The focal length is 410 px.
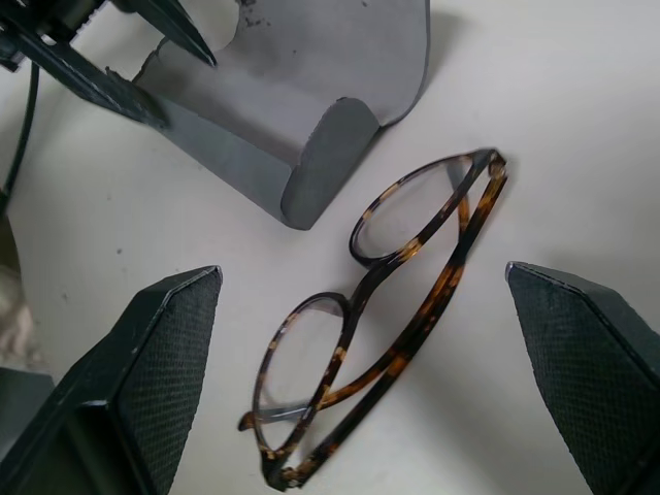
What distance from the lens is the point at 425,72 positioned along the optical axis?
0.560ft

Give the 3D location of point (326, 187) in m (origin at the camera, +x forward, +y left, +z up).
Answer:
(0.160, -0.001, 0.024)

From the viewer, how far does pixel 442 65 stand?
0.562 ft

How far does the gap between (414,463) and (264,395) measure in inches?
2.18

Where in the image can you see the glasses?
(455, 258)

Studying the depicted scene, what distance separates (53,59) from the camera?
16.8 centimetres

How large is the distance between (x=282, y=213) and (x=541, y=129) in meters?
0.097

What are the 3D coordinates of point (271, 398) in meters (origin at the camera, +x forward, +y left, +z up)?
(0.141, 0.018, -0.053)

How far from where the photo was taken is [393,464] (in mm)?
116

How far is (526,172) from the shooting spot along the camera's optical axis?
13.7cm

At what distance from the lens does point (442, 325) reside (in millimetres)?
127

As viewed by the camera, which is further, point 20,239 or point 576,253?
point 20,239

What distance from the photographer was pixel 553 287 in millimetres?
82

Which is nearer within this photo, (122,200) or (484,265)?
(484,265)

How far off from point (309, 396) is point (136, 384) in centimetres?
8.5

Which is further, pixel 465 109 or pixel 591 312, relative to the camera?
pixel 465 109

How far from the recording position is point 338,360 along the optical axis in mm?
137

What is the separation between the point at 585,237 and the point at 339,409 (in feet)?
0.302
